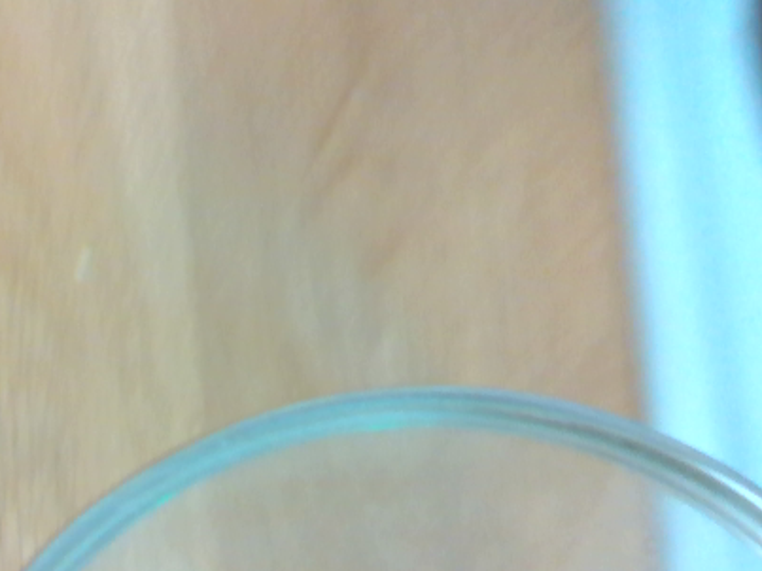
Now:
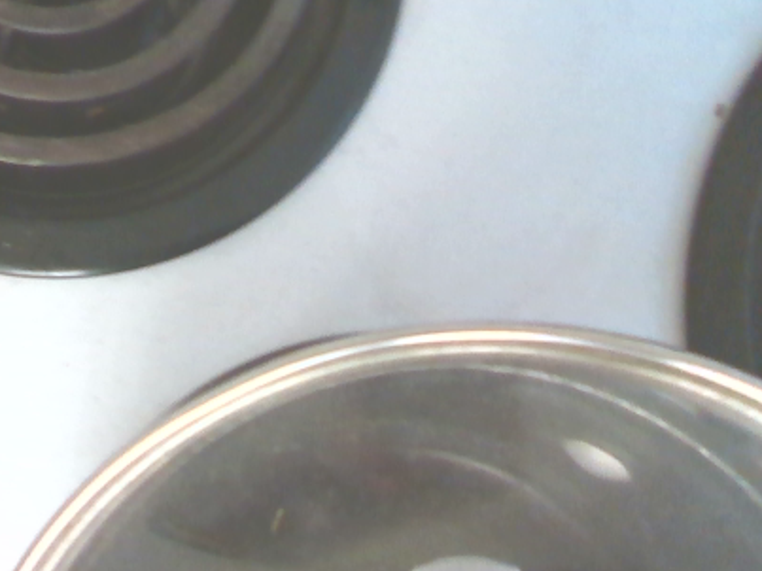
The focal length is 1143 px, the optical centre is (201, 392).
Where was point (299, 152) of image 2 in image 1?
out of view
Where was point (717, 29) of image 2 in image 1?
out of view
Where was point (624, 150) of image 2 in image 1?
out of view
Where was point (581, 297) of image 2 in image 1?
out of view
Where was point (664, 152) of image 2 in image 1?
out of view
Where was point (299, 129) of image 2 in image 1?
out of view
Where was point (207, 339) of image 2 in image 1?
out of view
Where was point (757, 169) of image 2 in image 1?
out of view
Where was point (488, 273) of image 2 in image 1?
out of view
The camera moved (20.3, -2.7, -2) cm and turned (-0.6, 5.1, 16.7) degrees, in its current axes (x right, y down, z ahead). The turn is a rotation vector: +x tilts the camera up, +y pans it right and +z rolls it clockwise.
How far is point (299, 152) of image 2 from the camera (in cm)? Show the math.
Same point in image 1: out of view, so can't triangulate
Depth by eye ≈ 30.5 cm
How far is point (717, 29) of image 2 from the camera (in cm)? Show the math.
Same point in image 1: out of view, so can't triangulate
Depth by eye ≈ 31.5 cm
